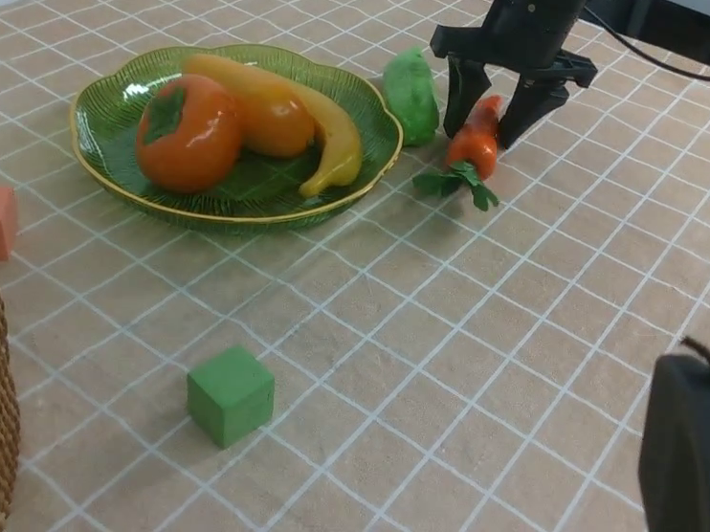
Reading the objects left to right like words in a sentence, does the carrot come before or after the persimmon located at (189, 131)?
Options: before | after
after
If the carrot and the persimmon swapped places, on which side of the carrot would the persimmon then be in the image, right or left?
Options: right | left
right
